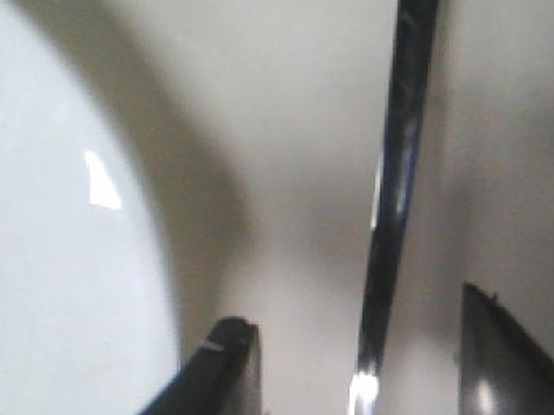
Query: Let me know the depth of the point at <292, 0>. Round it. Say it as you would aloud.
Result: Fifteen centimetres
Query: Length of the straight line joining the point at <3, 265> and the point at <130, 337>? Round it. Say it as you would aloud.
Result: Three centimetres
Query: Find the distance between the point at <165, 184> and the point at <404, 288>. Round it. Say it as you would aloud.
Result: Five centimetres
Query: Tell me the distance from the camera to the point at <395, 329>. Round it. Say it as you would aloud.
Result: Sixteen centimetres
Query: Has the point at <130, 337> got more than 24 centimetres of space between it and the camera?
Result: No
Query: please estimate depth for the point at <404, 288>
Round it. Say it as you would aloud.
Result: Sixteen centimetres
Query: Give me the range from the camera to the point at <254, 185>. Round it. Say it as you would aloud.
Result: Sixteen centimetres
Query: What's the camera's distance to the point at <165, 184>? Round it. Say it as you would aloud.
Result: Seventeen centimetres
